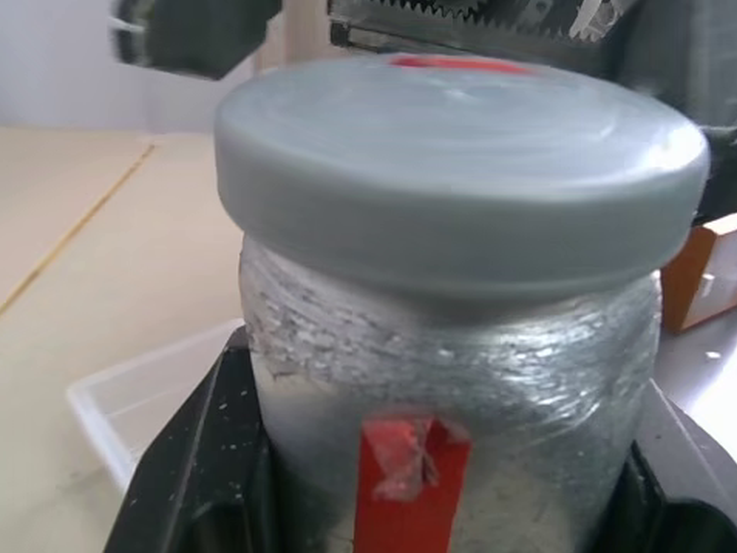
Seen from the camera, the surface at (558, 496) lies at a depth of 6.0 centimeters.
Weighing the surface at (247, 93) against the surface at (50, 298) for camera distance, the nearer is the surface at (247, 93).
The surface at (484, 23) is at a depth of 12.5 centimeters.
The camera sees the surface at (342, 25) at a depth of 13.0 centimeters.
